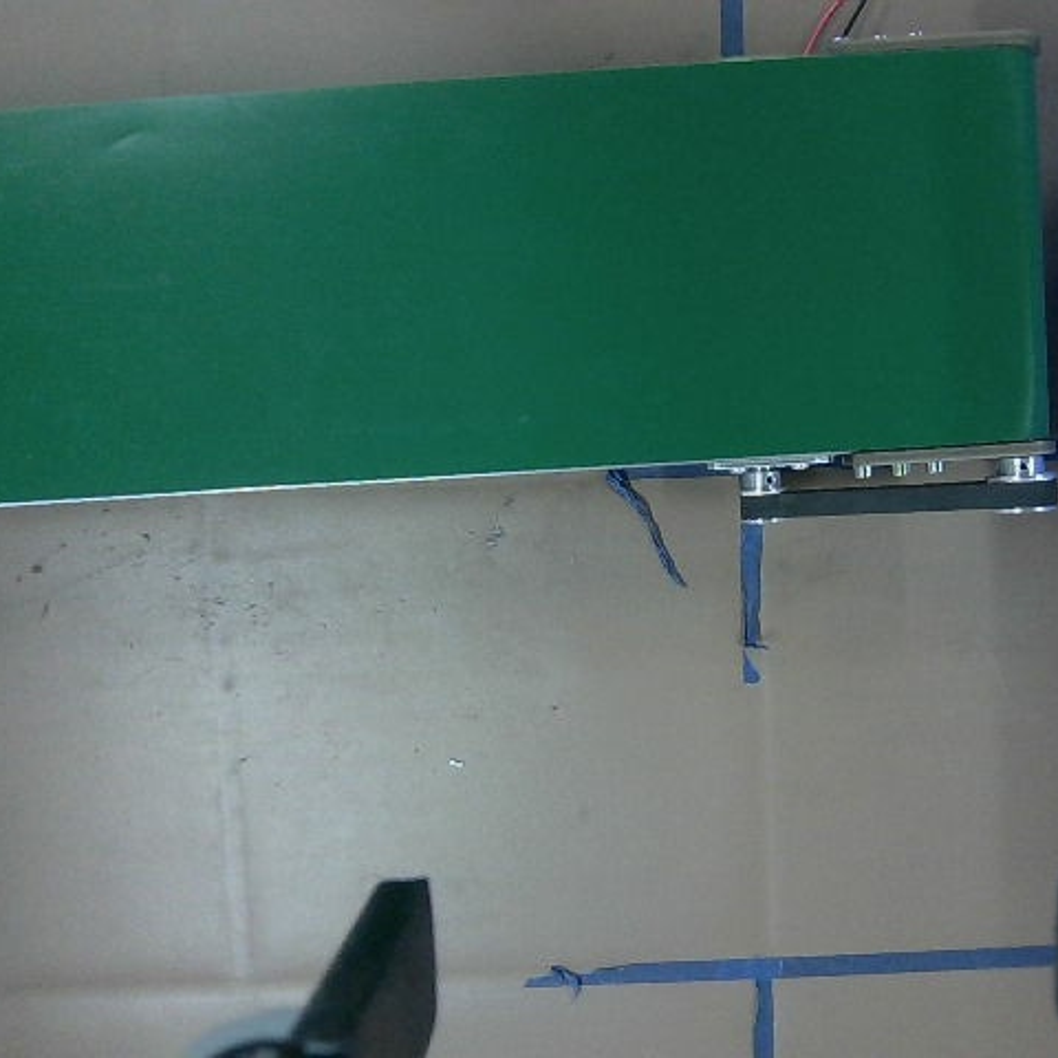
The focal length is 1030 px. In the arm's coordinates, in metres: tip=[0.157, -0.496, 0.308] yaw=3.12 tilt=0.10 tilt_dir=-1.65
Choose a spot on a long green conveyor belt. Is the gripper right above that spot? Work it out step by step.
Long green conveyor belt: pixel (779, 254)
Spot straight below the gripper: (689, 646)
Error right in the image ≈ 0.036 m
Error up in the image ≈ 0.160 m
Image right, in the arm's axes = (cos(yaw), sin(yaw)) = (cos(3.12), sin(3.12)) = (-1.000, 0.022)
Image up, in the arm's axes = (-sin(yaw), cos(yaw)) = (-0.022, -1.000)
Move = error right × image right + error up × image up = 0.036 × (-1.000, 0.022) + 0.160 × (-0.022, -1.000) = (-0.040, -0.159) m
Goal = tip + move = (0.157, -0.496) + (-0.040, -0.159) = (0.117, -0.655) m
Distance to move = √((-0.040)² + (-0.159)²) = 0.164 m
Lined up (within 0.02 m)? 0.164 ≥ 0.02, so no
